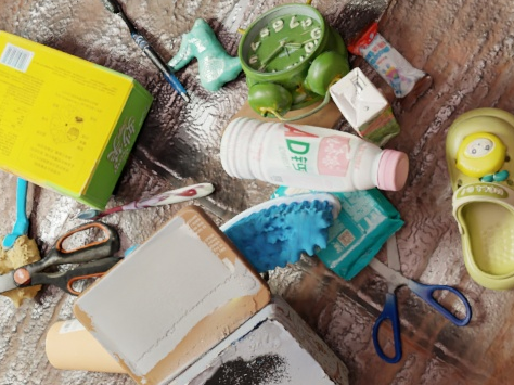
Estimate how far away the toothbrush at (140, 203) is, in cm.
120.9
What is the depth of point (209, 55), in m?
1.157
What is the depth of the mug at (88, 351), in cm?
120.4
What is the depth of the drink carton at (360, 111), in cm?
104.3
